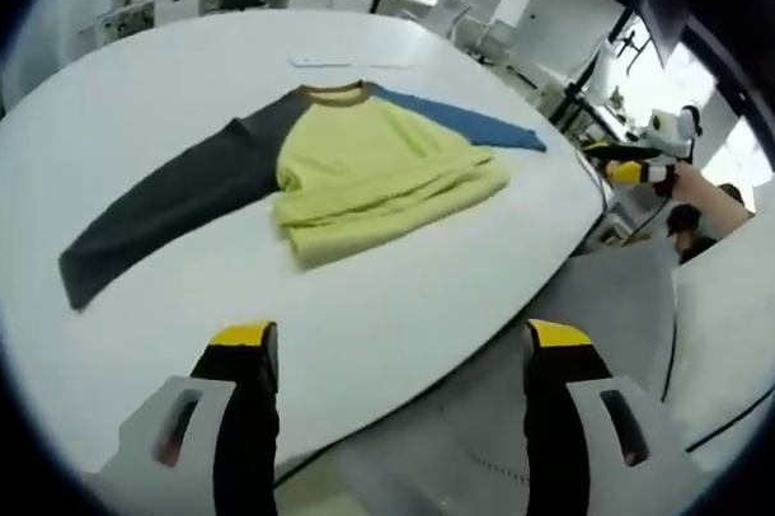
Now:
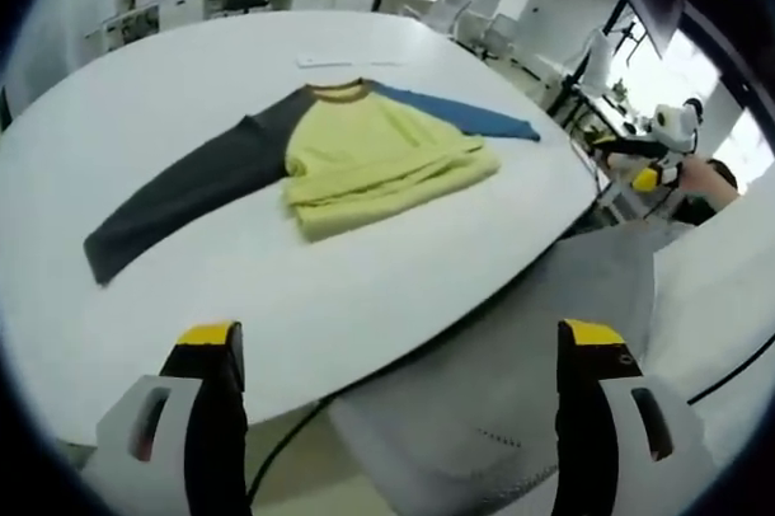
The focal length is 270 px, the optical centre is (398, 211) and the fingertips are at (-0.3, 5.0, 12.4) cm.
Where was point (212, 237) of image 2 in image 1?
[195, 258]
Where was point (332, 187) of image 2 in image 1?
[329, 204]
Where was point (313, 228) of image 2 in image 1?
[308, 252]
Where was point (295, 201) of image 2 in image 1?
[288, 220]
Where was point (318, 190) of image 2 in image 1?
[314, 207]
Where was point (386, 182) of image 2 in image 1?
[391, 198]
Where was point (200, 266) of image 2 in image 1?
[180, 295]
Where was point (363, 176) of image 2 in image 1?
[365, 191]
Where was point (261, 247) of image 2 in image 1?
[248, 274]
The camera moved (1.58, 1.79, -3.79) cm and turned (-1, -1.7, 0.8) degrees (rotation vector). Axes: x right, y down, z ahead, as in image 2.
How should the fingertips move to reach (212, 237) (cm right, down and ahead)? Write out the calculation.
Same point in image 1: (195, 258)
Lens distortion: too large to triangulate
Depth: about 24.5 cm
Right of the camera: about -20.5 cm
Down from the camera: about 2.8 cm
Offset = (right, down, depth) - fingertips = (-20.5, 2.8, 24.5) - (-0.3, 5.0, 12.4) = (-20.2, -2.2, 12.1) cm
Is that point where the fingertips would close? no
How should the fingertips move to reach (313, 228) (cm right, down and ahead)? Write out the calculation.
Same point in image 1: (308, 252)
Lens distortion: too large to triangulate
Depth: about 28.4 cm
Right of the camera: about -9.3 cm
Down from the camera: about 1.8 cm
Offset = (right, down, depth) - fingertips = (-9.3, 1.8, 28.4) - (-0.3, 5.0, 12.4) = (-9.0, -3.2, 16.0) cm
Is that point where the fingertips would close? no
